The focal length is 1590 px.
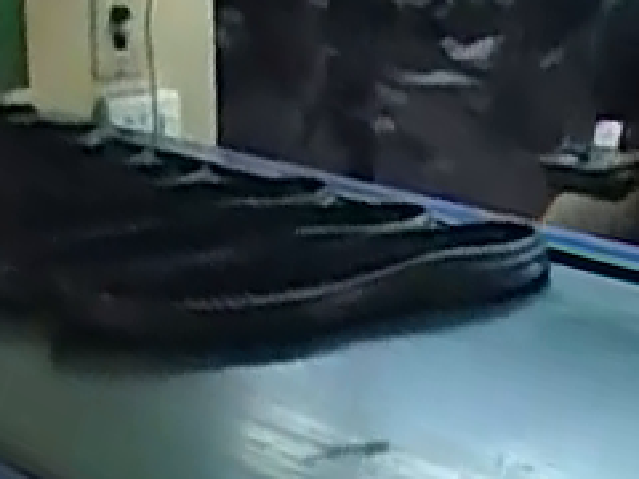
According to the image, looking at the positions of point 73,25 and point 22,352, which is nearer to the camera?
point 22,352

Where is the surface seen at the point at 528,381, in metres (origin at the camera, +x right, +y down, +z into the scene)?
(0.102, 0.070, 0.771)

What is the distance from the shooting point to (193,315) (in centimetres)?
86.2

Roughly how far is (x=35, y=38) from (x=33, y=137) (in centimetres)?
33.0

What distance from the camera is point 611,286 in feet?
2.97

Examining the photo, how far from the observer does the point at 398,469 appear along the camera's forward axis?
643 millimetres

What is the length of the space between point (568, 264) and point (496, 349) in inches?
5.98

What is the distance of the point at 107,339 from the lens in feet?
2.72

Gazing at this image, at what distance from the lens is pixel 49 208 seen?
1.18m

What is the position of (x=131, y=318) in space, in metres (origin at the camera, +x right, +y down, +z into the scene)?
(-0.099, 0.041, 0.859)

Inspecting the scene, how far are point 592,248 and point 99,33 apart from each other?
82.6 centimetres

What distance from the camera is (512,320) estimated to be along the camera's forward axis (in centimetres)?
83.7

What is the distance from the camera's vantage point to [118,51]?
1644mm

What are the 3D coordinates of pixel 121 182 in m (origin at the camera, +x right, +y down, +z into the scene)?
(-0.146, -0.043, 1.192)

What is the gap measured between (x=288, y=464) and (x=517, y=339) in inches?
7.98

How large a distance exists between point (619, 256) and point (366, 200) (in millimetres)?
186

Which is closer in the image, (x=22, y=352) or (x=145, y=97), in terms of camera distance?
(x=22, y=352)

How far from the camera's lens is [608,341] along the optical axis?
0.82 m

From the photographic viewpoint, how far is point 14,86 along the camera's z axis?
1.59m

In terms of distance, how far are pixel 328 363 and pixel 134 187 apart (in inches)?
17.24
